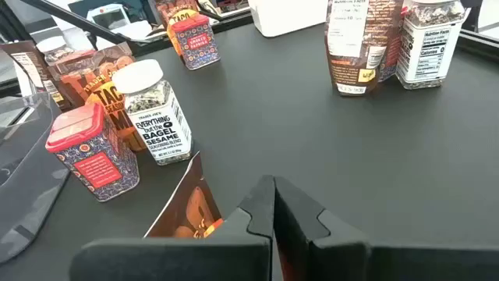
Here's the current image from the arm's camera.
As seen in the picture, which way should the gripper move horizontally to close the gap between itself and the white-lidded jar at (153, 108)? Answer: left
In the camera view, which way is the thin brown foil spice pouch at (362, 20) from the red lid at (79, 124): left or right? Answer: right
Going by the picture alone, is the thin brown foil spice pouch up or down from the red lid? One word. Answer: up
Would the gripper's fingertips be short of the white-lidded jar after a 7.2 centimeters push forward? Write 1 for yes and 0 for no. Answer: 1
